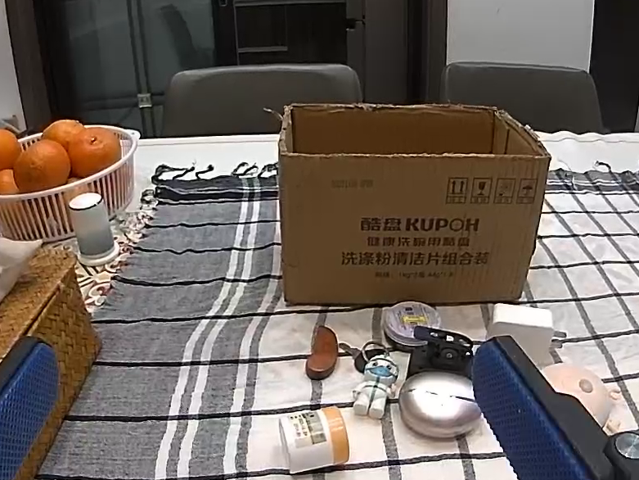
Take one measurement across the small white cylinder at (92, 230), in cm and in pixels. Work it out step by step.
True size ≈ 8.2 cm
Edge pixels: (84, 193), (100, 264)
Size in the image = √((100 - 84)² + (264 - 193)²) = 73 px
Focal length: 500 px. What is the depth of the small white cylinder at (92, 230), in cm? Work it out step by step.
Depth = focal length × true size / size in the image = 500 × 8.2 / 73 = 56.2 cm
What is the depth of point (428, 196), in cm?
39.1
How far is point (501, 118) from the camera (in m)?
0.48
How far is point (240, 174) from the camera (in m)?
0.74
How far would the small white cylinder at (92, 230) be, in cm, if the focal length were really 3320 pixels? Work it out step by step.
Depth = focal length × true size / size in the image = 3320 × 8.2 / 73 = 372.9 cm
